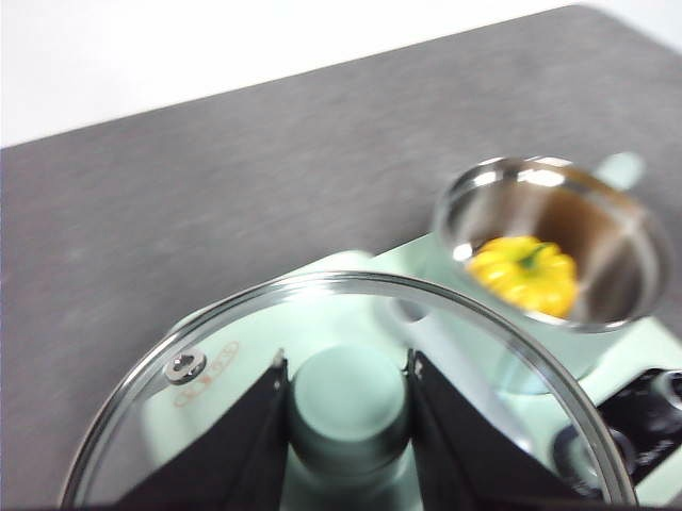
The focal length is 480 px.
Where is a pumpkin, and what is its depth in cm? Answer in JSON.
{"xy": [524, 275], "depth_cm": 35.5}
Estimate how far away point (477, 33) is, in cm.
82.2
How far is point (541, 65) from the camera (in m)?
0.771
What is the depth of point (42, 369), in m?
0.388
